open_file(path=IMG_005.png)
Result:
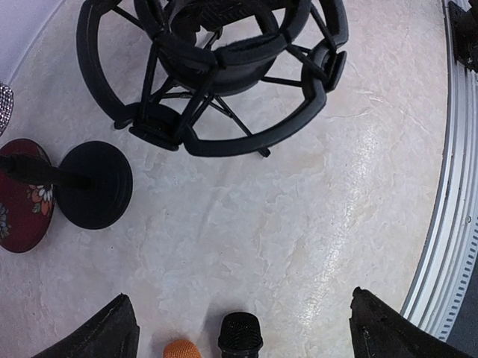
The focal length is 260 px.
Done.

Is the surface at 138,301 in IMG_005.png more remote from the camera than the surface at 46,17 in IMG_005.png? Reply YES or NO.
NO
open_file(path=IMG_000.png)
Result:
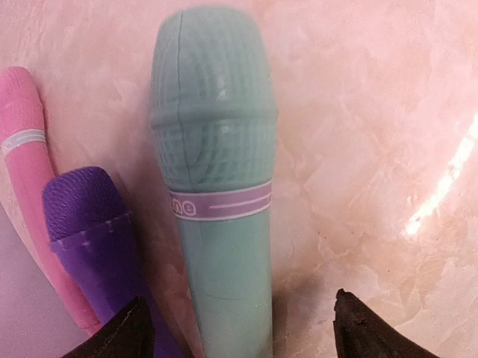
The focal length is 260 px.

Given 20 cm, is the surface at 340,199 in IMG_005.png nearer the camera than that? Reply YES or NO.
NO
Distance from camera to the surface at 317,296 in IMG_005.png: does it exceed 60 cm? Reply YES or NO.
NO
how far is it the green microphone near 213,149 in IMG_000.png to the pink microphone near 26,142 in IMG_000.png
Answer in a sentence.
The distance from the green microphone near 213,149 in IMG_000.png to the pink microphone near 26,142 in IMG_000.png is 14.7 cm.
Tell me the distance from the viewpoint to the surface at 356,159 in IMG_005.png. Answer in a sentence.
The distance between the lens and the surface at 356,159 in IMG_005.png is 31.5 cm.
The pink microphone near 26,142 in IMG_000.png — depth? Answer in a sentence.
The pink microphone near 26,142 in IMG_000.png is at a depth of 13.6 cm.
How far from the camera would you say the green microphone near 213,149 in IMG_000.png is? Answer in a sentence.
Measured from the camera, the green microphone near 213,149 in IMG_000.png is 8.1 cm away.
